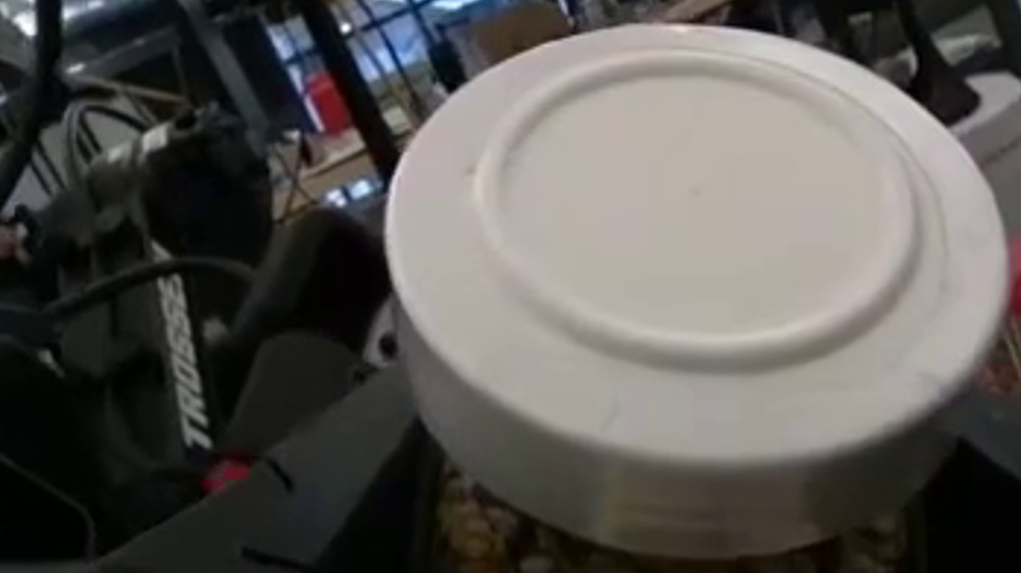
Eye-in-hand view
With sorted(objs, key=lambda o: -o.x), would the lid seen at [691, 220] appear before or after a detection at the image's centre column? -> before
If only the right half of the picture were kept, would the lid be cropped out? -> no
